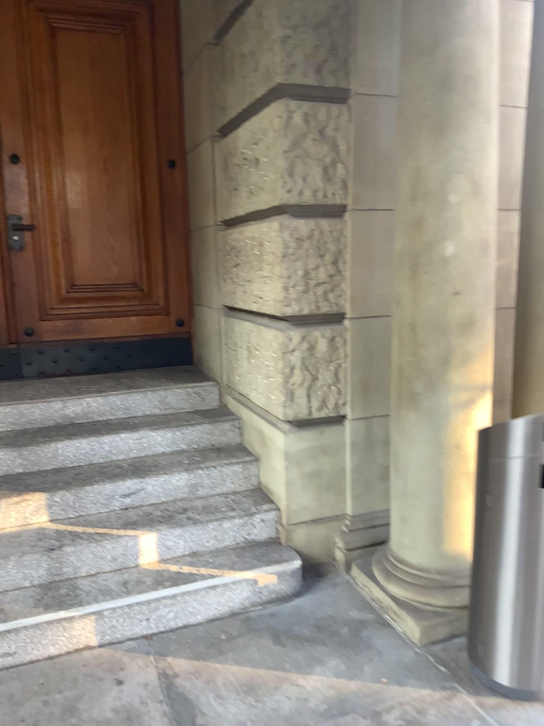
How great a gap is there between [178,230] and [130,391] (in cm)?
125

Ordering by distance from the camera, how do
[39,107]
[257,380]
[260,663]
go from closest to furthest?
1. [260,663]
2. [257,380]
3. [39,107]

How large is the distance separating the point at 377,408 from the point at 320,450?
0.36 metres

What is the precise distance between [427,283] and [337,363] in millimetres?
722

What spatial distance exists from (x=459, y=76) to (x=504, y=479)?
148 centimetres

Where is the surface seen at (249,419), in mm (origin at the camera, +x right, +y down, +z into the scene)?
(-121, 364, 3385)

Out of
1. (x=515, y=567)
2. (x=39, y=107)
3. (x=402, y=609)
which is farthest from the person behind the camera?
(x=39, y=107)

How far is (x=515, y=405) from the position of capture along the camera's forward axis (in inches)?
128

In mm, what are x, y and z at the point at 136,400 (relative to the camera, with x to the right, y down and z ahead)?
(-821, 273, 3666)

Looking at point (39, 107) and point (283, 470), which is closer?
point (283, 470)

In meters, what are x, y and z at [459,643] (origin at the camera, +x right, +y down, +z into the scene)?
(0.74, 1.13, 2.37)

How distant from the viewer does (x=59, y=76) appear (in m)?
3.84

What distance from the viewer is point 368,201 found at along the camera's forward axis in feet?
9.43

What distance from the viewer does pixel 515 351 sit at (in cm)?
324

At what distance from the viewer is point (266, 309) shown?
9.82 ft

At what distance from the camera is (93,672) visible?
2291 mm

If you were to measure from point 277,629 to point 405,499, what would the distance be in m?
0.77

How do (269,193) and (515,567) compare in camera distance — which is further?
(269,193)

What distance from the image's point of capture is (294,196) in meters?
2.76

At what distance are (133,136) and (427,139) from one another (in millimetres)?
2410

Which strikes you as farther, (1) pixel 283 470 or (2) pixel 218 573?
(1) pixel 283 470

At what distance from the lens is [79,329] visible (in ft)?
13.4

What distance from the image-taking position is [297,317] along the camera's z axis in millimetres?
2852
